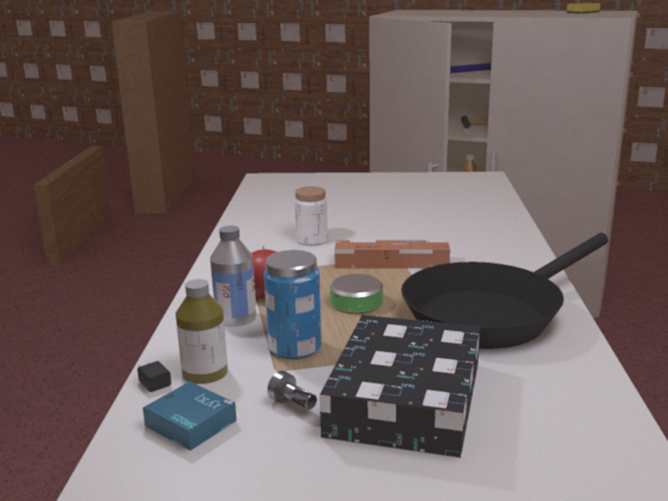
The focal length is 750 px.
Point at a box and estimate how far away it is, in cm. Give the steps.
Position in the image: (402, 386)
Edge pixels: (331, 372), (473, 392)
Apparent size = √((473 - 331)² + (392 - 372)²) = 143 px
Real size ≈ 16.6 cm
Depth = focal length × real size / apparent size = 750 × 16.6 / 143 = 87.1 cm
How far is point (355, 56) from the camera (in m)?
4.41
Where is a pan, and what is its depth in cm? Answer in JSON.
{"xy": [493, 296], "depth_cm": 121.3}
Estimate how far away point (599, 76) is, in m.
2.36
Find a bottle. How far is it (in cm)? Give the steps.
Position in the image: (233, 278)
Edge pixels: (228, 225), (236, 326)
Apparent size = √((236 - 228)² + (326 - 225)²) = 101 px
Real size ≈ 15.4 cm
Depth = focal length × real size / apparent size = 750 × 15.4 / 101 = 114.4 cm
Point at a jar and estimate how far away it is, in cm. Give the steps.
Position in the image: (293, 304)
Edge pixels: (290, 249), (295, 358)
Apparent size = √((295 - 290)² + (358 - 249)²) = 109 px
Real size ≈ 14.9 cm
Depth = focal length × real size / apparent size = 750 × 14.9 / 109 = 102.5 cm
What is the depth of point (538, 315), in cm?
114.5
